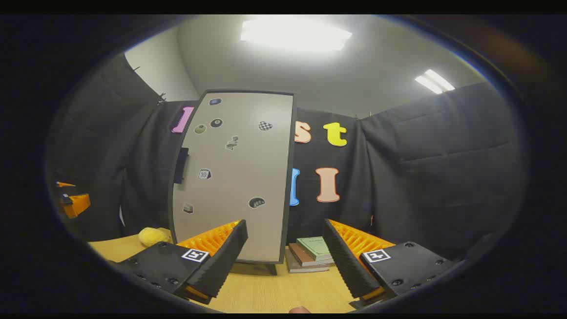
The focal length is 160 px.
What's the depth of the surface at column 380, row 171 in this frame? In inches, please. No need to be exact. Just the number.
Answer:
35
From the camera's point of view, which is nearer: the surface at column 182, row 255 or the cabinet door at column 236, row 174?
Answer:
surface at column 182, row 255
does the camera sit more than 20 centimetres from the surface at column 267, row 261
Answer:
Yes.
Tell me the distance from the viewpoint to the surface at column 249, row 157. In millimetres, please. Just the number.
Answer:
450
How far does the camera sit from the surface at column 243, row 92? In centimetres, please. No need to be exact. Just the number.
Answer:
56
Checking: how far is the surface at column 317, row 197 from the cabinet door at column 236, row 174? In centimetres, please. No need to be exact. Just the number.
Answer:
69
